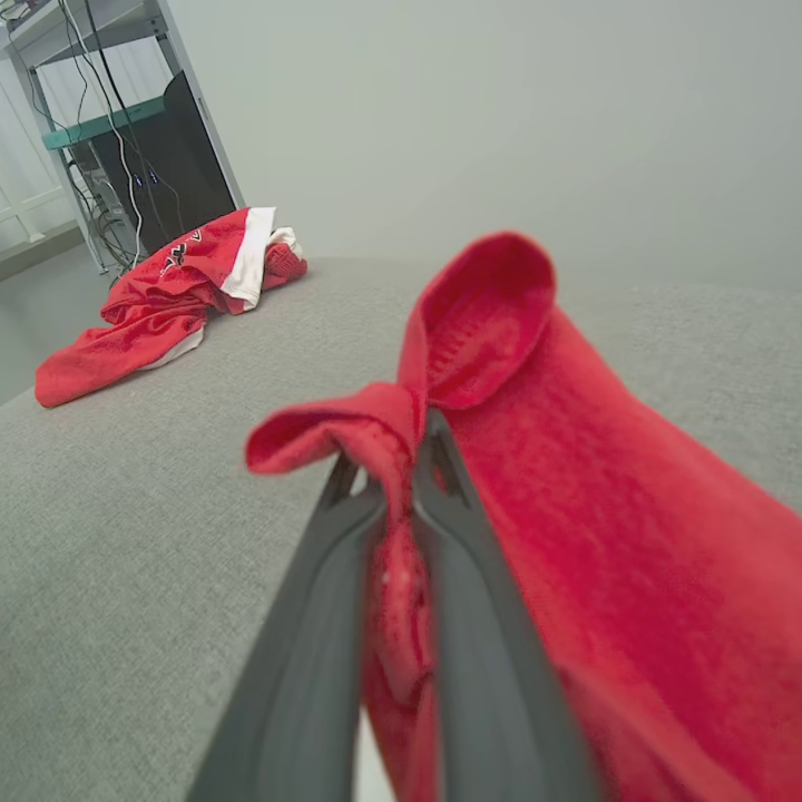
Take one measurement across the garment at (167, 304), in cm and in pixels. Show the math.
Real size ≈ 23.8 cm
Opposite edges: (35, 394), (282, 228)
Size in the image = √((282 − 35)² + (394 − 228)²) = 298 px
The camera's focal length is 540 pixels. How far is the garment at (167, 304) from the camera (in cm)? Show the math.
Distance from the camera = focal length × real size ÷ size in the image = 540 × 23.8 ÷ 298 = 43.1 cm
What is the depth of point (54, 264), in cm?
245.3
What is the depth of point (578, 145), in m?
0.618
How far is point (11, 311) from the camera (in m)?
2.301
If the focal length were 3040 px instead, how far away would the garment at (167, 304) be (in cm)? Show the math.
Distance from the camera = focal length × real size ÷ size in the image = 3040 × 23.8 ÷ 298 = 242.8 cm
